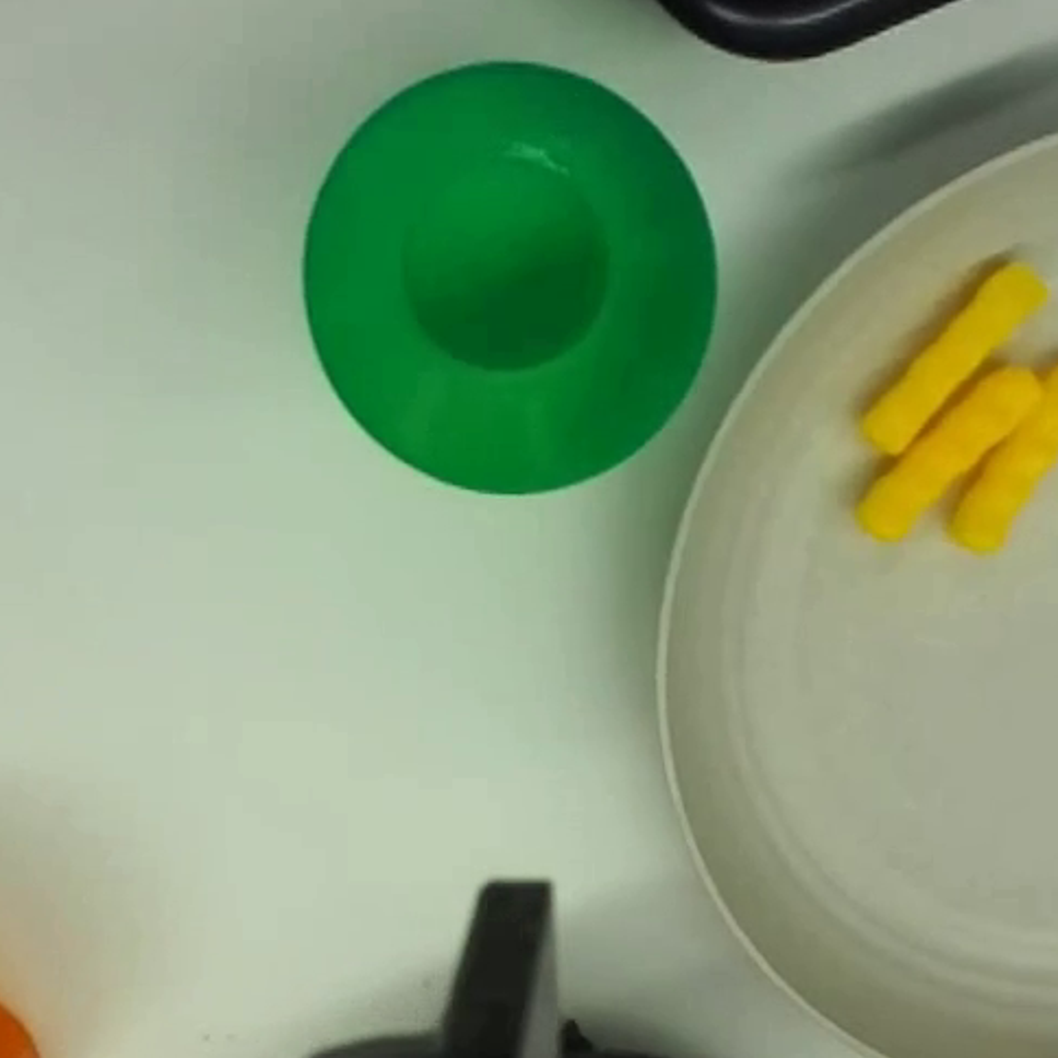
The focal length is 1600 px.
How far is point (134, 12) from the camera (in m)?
0.348
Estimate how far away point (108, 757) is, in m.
0.402
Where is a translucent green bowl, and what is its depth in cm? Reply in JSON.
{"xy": [512, 269], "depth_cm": 31.8}
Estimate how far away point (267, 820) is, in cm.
41.1
